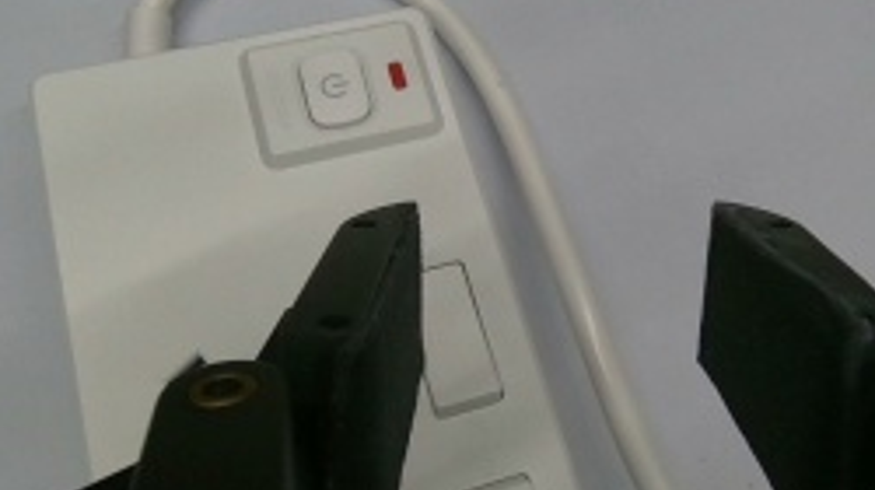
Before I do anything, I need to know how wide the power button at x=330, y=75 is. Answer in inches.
0.5 in.
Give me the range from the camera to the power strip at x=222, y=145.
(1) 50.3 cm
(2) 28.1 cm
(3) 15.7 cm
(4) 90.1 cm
3
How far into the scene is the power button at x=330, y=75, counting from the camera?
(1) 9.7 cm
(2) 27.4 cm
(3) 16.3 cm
3
